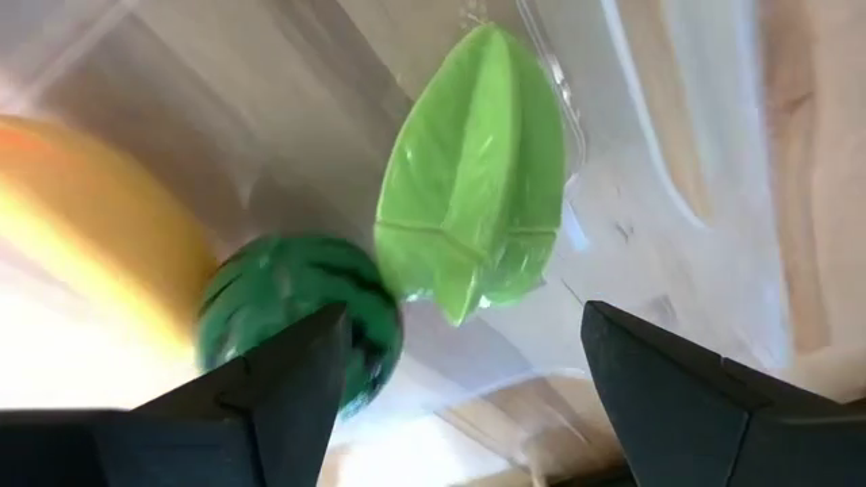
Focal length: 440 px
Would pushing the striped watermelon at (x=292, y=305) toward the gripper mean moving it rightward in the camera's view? yes
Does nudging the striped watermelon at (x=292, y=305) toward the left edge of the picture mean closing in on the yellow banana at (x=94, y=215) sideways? yes
